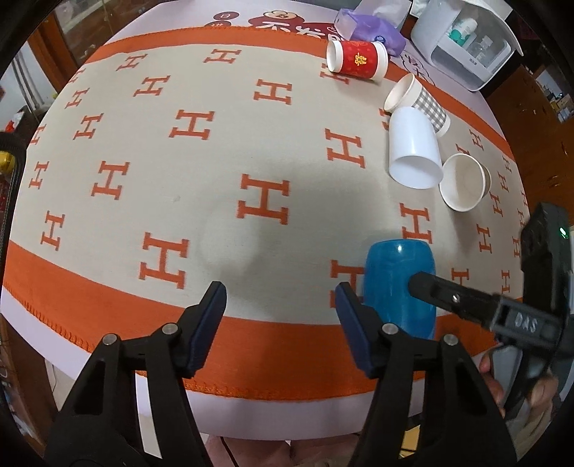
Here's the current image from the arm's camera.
pixel (x=109, y=116) observed depth	8 inches.
pixel (x=151, y=109) distance from lens	8 inches.
pixel (x=151, y=109) ↔ pixel (x=313, y=305) distance	12 inches.
pixel (x=393, y=292) depth value	6 inches.
camera-to-pixel (x=175, y=90) distance	9 inches.
pixel (x=246, y=79) depth beyond pixel (x=313, y=305)	2 inches.
pixel (x=183, y=107) camera range	9 inches.
